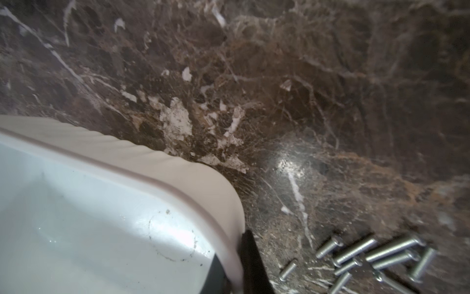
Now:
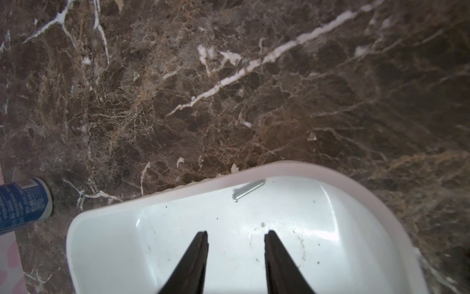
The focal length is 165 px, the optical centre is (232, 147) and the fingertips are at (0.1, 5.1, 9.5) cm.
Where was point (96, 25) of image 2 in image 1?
out of view
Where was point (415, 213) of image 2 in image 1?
[324, 195]
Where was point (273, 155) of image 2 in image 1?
[235, 83]
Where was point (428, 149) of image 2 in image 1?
[377, 158]
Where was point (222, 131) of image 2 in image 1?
[184, 11]
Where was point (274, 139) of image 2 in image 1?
[245, 62]
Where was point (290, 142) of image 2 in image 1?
[260, 78]
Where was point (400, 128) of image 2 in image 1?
[374, 127]
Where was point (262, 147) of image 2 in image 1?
[227, 65]
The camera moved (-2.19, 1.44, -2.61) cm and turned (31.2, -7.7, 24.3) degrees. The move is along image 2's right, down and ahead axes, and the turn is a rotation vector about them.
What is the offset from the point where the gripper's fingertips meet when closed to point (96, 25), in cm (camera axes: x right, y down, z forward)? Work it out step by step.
Match in image 1: out of view, so can't triangulate
Depth by eye ≈ 19.5 cm
Right of the camera ≈ -16.2 cm
Down from the camera ≈ -13.5 cm
Offset = (right, down, depth) - fingertips = (-16.2, -13.5, 19.5) - (0.1, 5.1, 9.5) = (-16.3, -18.6, 10.0) cm
Would closing now pinch that exact spot? no
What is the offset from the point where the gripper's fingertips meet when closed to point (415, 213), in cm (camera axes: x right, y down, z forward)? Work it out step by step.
Match in image 1: (324, 195)
Lens distortion: small
Corrected for the turn = (324, 195) rotated by (-31.2, 7.7, -24.3) degrees = (434, 257)
Parallax in y = 257 - 213 = 44 px
Pixels from centre = 257 - 147 = 110 px
Depth = (focal length × move down - pixels from centre × move ahead) / parallax = (165 × 1.44 - 110 × (-2.61)) / 44 = (237.6 - (-287.1)) / 44 = 524.7 / 44 = 11.9 cm
Right of the camera ≈ 13.2 cm
Down from the camera ≈ 4.4 cm
Offset = (right, down, depth) - fingertips = (13.2, 4.4, 11.9) - (0.1, 5.1, 9.5) = (13.1, -0.7, 2.4) cm
Would closing now pinch that exact spot? no
